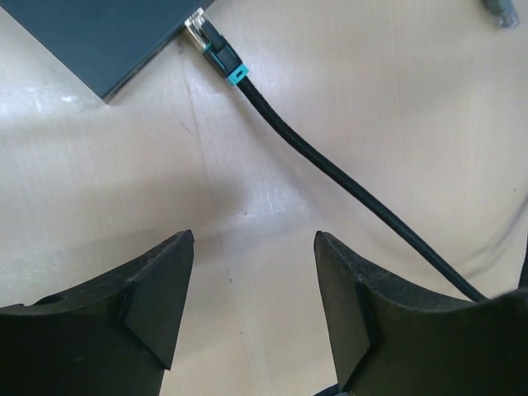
1. Which way, left or right in the image, would the plug at (216,50) be shoved if the switch at (107,33) were pushed straight into it?
right
2. Relative to the switch at (107,33), is steering to the right a move away from or toward it?
away from
